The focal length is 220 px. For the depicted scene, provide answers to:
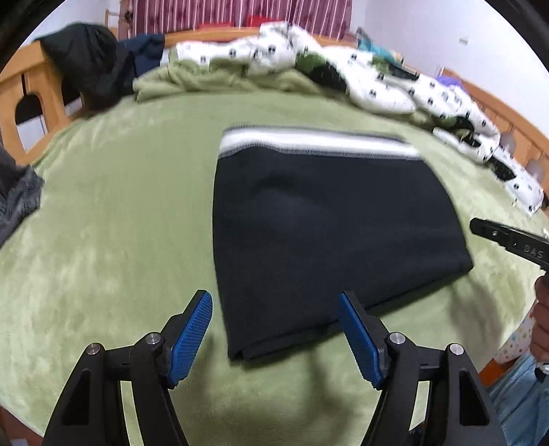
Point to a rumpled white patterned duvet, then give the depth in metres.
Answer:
(386, 83), 0.616 metres

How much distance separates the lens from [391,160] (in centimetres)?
27.8

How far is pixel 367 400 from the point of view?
0.379 ft

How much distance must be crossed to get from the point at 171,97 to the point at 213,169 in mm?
532

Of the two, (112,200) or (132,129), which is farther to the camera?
(132,129)

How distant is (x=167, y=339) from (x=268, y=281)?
84mm

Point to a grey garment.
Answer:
(8, 195)

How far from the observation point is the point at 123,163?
30.7 centimetres

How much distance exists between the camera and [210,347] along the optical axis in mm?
139

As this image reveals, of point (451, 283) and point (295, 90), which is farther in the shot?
point (295, 90)

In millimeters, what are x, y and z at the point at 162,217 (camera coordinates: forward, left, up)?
(226, 125, 8)

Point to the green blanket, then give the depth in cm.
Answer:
(98, 238), 19.5 cm

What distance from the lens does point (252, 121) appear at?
445 mm

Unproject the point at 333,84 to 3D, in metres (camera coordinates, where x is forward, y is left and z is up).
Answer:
(0.635, -0.200, 0.479)

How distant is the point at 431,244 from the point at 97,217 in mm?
396

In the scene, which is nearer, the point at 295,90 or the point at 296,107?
the point at 296,107

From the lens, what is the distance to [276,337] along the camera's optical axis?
121 millimetres

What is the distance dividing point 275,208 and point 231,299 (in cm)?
9.8

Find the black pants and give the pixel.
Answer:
(325, 220)

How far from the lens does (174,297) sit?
163 mm

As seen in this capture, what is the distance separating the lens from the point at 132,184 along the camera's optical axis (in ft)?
0.875
